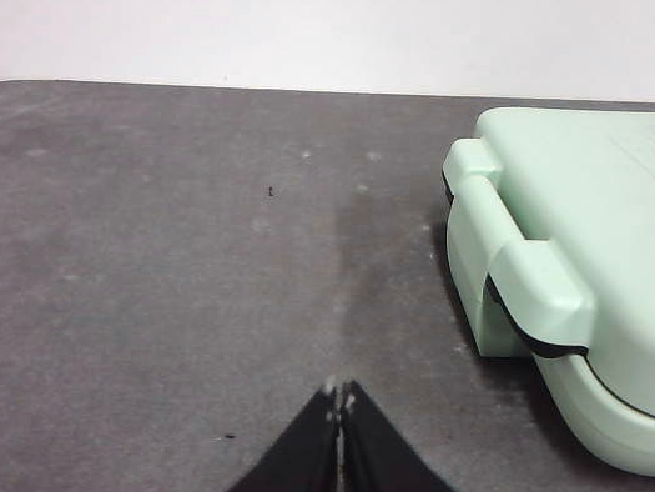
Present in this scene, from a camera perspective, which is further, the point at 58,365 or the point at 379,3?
the point at 379,3

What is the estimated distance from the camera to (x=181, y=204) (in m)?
0.433

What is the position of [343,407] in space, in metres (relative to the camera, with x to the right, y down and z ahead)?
(0.003, 0.030, 0.105)

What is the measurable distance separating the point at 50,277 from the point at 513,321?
0.268 metres

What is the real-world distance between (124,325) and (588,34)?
2.058 feet

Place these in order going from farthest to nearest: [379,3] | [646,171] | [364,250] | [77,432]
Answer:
[379,3], [364,250], [646,171], [77,432]

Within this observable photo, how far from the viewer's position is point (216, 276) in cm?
35.4

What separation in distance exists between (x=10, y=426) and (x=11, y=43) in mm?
551

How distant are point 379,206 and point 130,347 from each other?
22.2 cm

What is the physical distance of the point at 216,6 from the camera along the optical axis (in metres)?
0.644

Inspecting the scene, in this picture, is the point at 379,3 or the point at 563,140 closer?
the point at 563,140

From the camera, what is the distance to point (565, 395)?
0.759ft

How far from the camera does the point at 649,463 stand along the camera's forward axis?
210mm

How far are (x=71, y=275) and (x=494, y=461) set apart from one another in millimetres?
262

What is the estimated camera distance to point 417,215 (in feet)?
1.420

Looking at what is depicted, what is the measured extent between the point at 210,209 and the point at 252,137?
5.88 inches

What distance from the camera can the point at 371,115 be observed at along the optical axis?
2.053 ft

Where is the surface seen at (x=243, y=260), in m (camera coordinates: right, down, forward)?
(-0.055, 0.009, 0.371)

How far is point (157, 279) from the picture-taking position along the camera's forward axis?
348mm

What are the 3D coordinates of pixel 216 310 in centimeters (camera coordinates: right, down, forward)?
(-6.3, 3.7, 32.4)

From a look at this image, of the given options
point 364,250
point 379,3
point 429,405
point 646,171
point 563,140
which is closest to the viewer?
point 429,405

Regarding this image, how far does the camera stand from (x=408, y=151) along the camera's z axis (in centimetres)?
54.1

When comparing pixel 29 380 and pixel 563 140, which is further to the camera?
pixel 563 140
